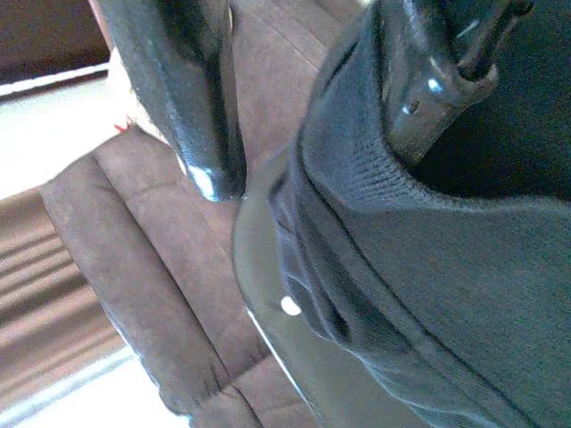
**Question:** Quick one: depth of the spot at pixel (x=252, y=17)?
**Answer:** 62cm

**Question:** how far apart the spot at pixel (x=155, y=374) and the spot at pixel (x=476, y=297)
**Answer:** 92cm

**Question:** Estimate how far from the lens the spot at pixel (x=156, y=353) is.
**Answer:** 85cm

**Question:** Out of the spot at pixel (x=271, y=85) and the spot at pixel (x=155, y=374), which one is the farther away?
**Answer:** the spot at pixel (x=155, y=374)

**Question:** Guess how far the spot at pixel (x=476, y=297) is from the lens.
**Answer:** 9cm

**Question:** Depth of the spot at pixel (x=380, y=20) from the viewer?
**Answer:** 6cm

